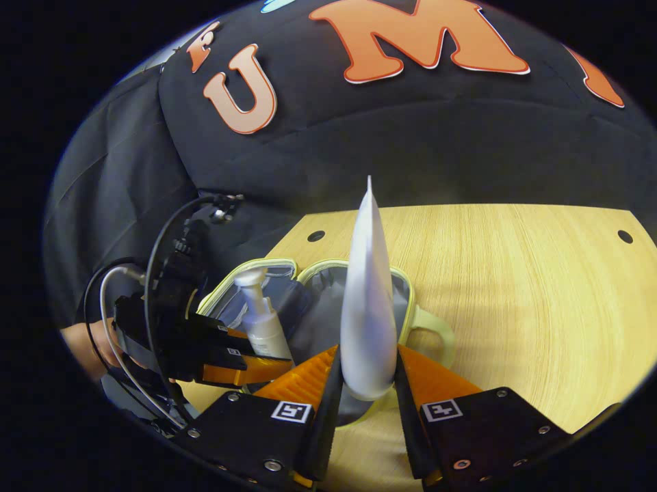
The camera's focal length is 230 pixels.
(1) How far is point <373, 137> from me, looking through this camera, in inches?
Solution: 15.7 in
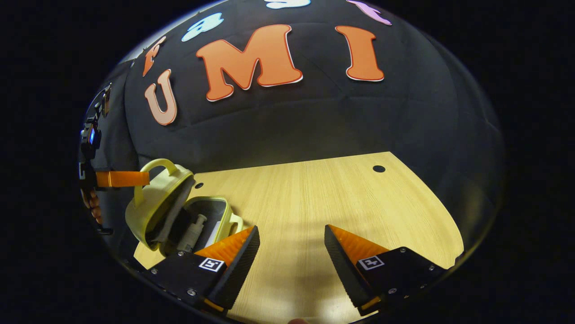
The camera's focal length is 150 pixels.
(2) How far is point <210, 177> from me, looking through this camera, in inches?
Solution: 25.3 in
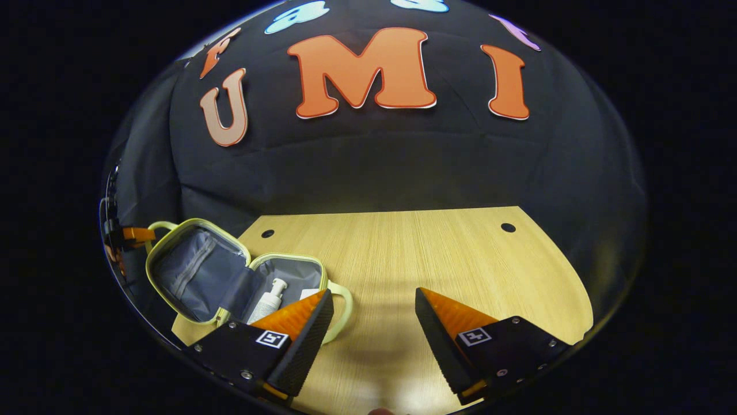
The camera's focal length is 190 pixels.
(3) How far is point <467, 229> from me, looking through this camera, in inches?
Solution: 19.2 in
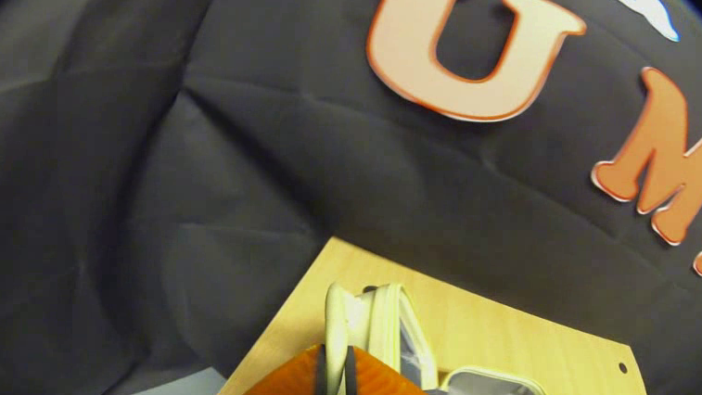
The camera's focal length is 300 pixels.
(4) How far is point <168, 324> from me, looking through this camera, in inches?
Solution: 27.8 in
